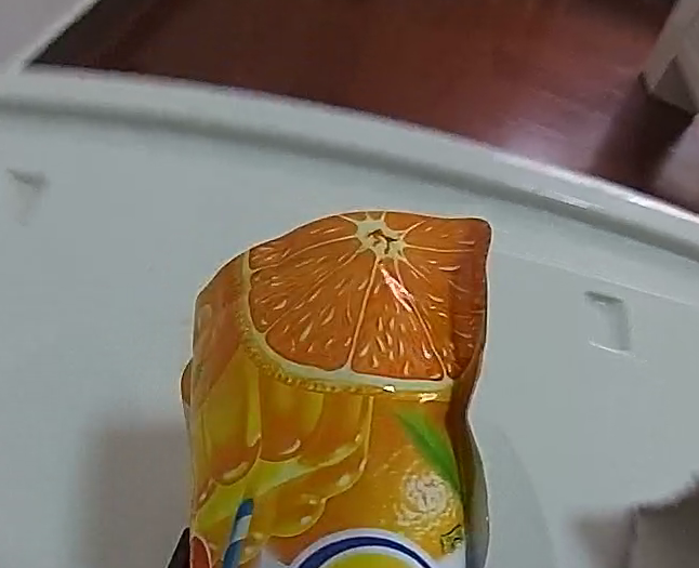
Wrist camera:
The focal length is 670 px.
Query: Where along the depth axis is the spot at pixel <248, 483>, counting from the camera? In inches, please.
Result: 4 inches
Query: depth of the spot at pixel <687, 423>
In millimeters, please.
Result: 227 millimeters
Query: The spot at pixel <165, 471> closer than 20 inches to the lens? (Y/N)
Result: Y
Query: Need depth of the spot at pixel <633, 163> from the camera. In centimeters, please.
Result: 110 centimeters
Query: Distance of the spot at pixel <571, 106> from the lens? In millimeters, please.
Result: 1175 millimeters
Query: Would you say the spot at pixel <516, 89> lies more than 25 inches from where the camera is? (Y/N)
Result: Y
